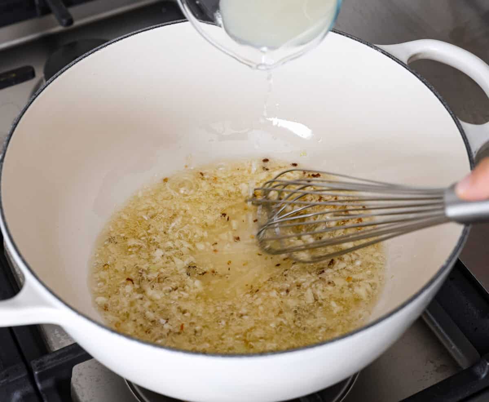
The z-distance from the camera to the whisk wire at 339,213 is 54.1 centimetres.
